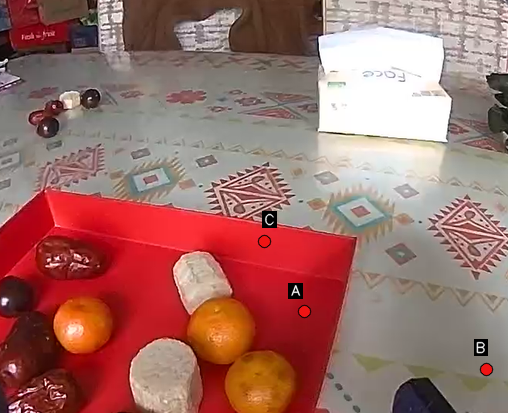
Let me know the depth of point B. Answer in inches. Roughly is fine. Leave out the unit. 9
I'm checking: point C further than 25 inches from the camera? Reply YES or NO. NO
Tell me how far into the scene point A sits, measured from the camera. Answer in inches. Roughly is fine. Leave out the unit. 11
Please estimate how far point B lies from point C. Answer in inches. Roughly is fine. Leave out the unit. 6
